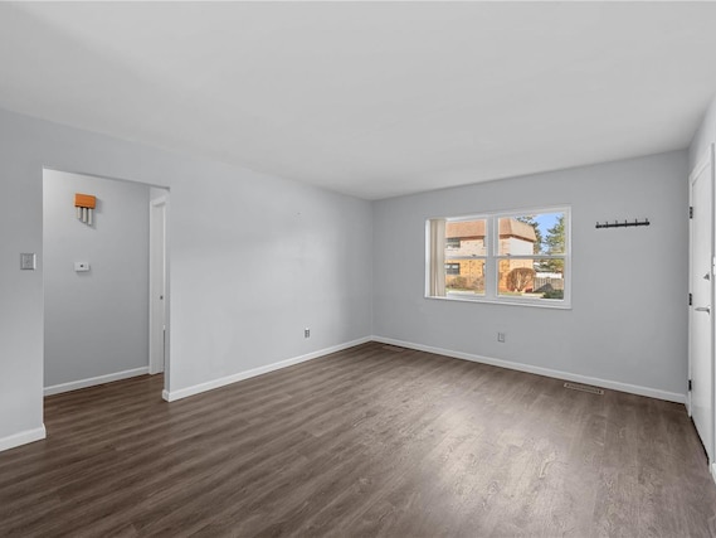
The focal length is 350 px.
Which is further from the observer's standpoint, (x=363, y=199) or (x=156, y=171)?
(x=363, y=199)

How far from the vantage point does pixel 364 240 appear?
19.7 ft

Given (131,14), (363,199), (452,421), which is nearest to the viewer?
(131,14)

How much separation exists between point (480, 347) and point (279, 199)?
3.36 m

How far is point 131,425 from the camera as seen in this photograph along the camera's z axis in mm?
2897

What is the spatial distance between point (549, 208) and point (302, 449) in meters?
3.86

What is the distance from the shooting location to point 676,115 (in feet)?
9.04

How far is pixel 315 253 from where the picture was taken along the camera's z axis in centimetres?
510

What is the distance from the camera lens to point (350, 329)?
18.8 ft

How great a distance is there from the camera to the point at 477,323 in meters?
4.96

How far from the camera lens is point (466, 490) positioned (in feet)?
7.08

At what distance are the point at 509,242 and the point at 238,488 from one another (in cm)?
420

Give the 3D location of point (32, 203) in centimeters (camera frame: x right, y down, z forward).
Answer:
(-251, -50, 258)

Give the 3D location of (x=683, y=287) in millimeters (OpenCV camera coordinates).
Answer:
(3169, 185, 3585)

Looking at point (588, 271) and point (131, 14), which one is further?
point (588, 271)

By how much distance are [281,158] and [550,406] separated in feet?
12.0

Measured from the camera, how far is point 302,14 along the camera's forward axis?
157cm

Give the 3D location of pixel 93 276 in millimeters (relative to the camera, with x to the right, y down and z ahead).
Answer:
(-3000, 86, 3847)

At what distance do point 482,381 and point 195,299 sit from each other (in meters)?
3.35

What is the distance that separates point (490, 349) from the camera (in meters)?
4.83

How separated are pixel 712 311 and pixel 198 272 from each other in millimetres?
4236

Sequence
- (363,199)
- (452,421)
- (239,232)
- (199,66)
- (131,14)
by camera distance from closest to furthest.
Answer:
(131,14) → (199,66) → (452,421) → (239,232) → (363,199)

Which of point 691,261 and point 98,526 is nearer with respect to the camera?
point 98,526
